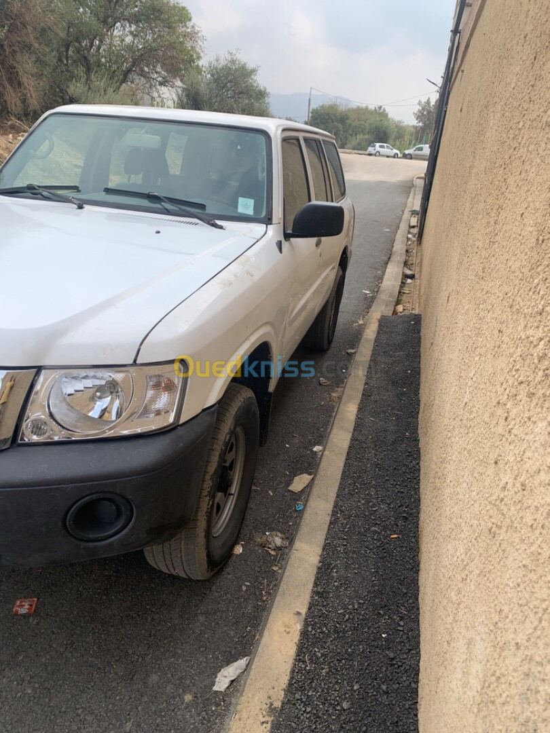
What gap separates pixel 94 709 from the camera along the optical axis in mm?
1883

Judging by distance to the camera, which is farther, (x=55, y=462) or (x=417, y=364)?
(x=417, y=364)

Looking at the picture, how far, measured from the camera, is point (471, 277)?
2.28 m

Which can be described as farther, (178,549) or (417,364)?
(417,364)

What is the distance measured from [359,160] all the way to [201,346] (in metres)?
35.6

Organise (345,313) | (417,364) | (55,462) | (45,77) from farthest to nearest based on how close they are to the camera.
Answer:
(45,77)
(345,313)
(417,364)
(55,462)

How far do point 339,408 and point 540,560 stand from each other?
122 inches

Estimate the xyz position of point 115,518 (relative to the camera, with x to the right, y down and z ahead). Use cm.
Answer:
(-52, 50, 172)

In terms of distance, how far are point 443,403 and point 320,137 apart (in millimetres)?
3114

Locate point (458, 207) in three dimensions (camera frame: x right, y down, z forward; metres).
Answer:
(1.18, -1.02, 3.40)

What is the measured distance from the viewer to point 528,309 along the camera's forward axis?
131 cm

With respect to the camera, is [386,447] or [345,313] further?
[345,313]

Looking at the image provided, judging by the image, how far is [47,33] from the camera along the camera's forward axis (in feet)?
53.9

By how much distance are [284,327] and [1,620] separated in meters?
1.93

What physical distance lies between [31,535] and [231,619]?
3.48ft

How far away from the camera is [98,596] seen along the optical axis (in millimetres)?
2322

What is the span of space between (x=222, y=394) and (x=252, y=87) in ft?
93.5

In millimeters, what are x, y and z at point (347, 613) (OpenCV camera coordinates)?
(312, 1057, 2254)

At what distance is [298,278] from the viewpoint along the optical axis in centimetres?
321

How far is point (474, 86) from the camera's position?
3773 mm

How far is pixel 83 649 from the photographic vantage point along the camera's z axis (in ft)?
6.88

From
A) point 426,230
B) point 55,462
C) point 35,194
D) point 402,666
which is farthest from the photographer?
point 426,230

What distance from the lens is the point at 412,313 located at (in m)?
6.34
